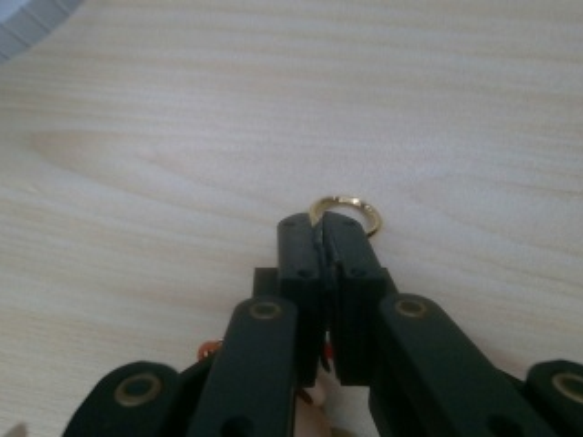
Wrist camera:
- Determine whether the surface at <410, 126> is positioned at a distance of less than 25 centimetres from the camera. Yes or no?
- yes
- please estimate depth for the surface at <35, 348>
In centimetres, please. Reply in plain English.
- Measured from the camera, the surface at <35, 348> is 14.6 centimetres away.
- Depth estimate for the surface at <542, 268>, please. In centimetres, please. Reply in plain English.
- In this image, the depth of the surface at <542, 268> is roughly 12.9 centimetres.
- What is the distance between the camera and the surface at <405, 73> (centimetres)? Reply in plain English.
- The camera sees the surface at <405, 73> at a depth of 14.1 centimetres.
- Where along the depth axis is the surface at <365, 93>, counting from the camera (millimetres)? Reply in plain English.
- The estimated depth of the surface at <365, 93> from the camera is 141 millimetres.
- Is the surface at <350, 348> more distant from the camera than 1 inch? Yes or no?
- yes
